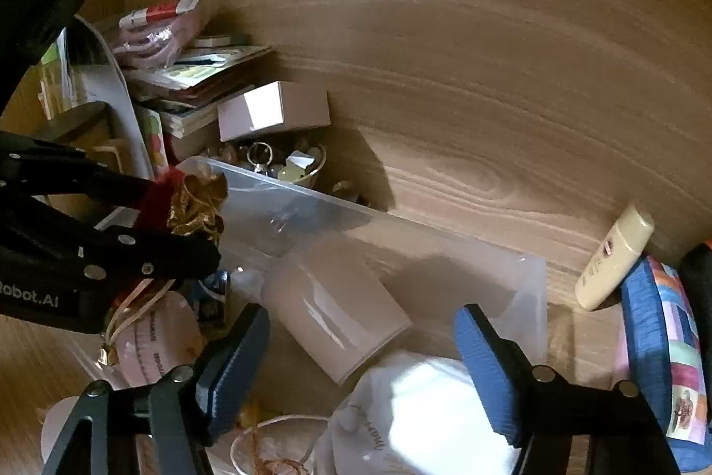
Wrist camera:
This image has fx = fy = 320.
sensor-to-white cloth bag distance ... 10.2 centimeters
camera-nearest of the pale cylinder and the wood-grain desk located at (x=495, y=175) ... the pale cylinder
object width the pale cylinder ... 6.5 centimeters
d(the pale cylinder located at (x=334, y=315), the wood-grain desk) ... 18.2 centimeters
